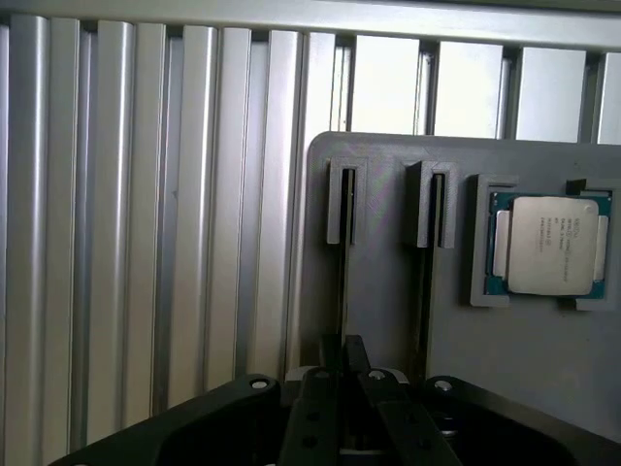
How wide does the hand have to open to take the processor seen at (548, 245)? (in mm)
51
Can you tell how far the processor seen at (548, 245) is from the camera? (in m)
0.162
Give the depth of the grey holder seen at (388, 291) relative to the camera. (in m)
0.177
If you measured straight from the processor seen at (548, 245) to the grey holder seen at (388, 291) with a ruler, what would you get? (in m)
0.071
